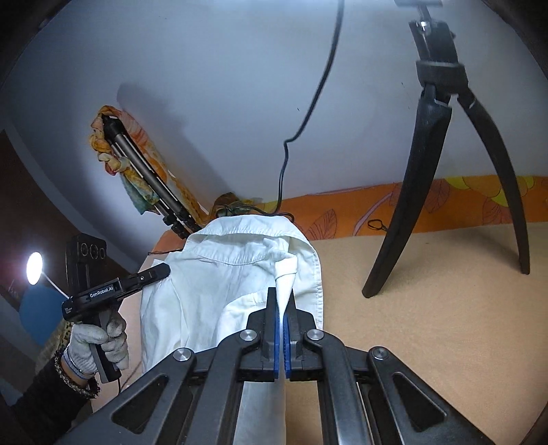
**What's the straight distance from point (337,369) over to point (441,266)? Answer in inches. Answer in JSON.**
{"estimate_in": 5}

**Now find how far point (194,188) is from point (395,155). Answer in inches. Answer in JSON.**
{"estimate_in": 14}

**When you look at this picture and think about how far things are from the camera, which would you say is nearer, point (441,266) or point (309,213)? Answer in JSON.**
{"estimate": "point (441,266)"}

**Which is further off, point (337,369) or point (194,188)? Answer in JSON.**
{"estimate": "point (194,188)"}

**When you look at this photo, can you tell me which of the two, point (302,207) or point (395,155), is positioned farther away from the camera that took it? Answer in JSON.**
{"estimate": "point (302,207)"}

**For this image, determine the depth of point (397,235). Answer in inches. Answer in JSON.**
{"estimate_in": 5}

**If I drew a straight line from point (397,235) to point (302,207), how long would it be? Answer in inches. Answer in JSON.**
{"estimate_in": 7}

